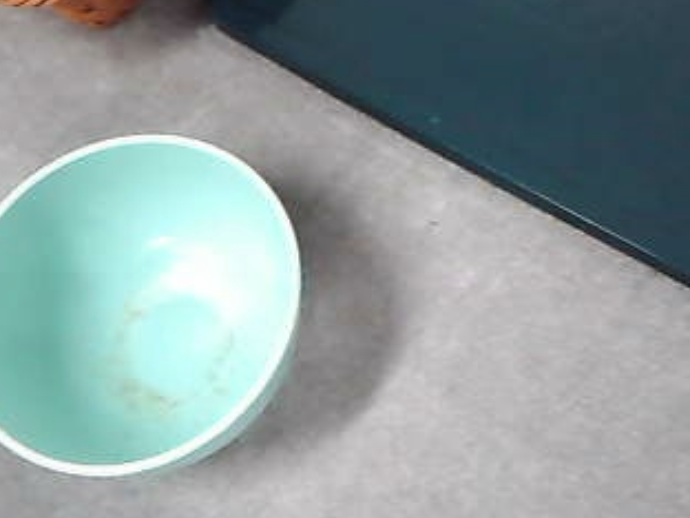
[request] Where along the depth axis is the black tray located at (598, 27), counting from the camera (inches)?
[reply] Roughly 15.6in.
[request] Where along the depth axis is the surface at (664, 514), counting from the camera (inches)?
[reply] Roughly 12.6in.
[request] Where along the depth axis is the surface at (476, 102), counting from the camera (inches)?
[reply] Roughly 15.4in.
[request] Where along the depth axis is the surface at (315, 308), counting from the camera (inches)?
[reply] Roughly 14.6in.
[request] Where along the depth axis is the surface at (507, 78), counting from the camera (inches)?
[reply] Roughly 15.4in.
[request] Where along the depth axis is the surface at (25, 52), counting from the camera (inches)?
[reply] Roughly 17.3in.
